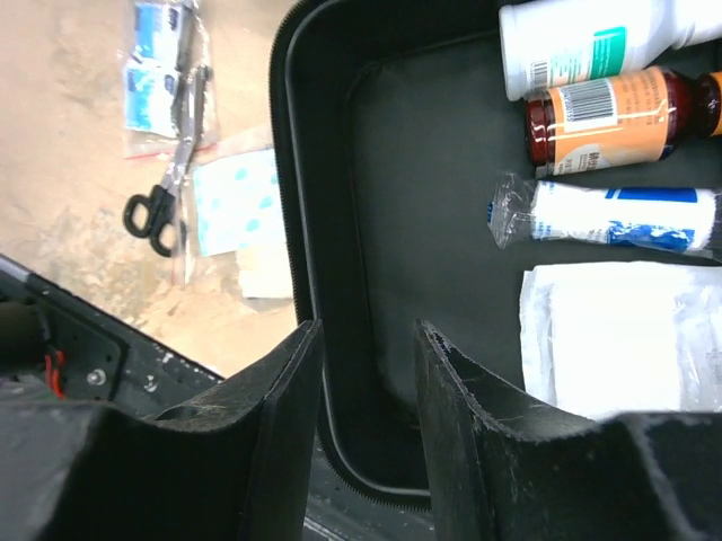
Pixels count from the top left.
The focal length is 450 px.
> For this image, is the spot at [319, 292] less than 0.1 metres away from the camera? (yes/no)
No.
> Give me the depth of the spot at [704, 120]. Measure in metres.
Depth: 0.201 metres.
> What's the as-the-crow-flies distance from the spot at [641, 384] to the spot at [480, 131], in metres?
About 0.167 metres apart.
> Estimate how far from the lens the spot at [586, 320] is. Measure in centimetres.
About 24.0 centimetres from the camera.
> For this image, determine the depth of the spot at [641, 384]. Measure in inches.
Approximately 9.1 inches.
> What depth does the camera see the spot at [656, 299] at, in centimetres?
It's 22.8 centimetres away.
